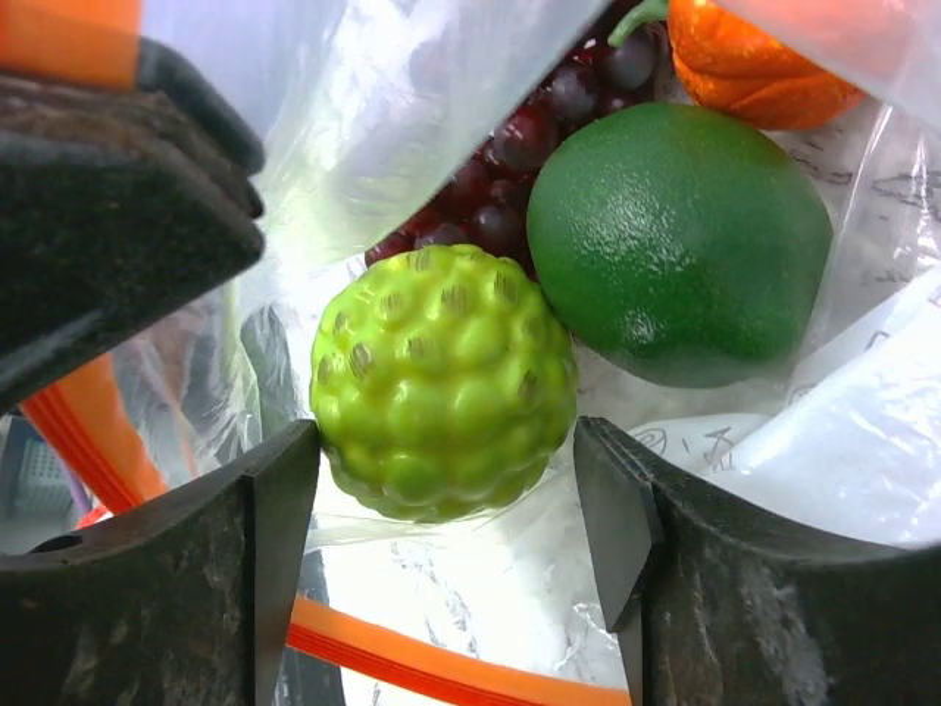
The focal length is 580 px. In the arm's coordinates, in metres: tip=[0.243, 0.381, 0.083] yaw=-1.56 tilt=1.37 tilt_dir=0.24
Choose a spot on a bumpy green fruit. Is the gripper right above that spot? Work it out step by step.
Bumpy green fruit: pixel (441, 383)
Going straight down, the gripper lands at: (446, 426)
Error right in the image ≈ 0.017 m
Error up in the image ≈ 0.004 m
Image right, in the arm's axes = (cos(yaw), sin(yaw)) = (cos(-1.56), sin(-1.56)) = (0.011, -1.000)
Image up, in the arm's axes = (-sin(yaw), cos(yaw)) = (1.000, 0.011)
Move = error right * image right + error up * image up = 0.017 * (0.011, -1.000) + 0.004 * (1.000, 0.011) = (0.004, -0.017) m
New position = tip + move = (0.243, 0.381) + (0.004, -0.017) = (0.247, 0.364) m
Distance to move = sqrt(0.004^2 + (-0.017)^2) = 0.017 m
Lined up (within 0.02 m)? 0.017 < 0.02, so yes
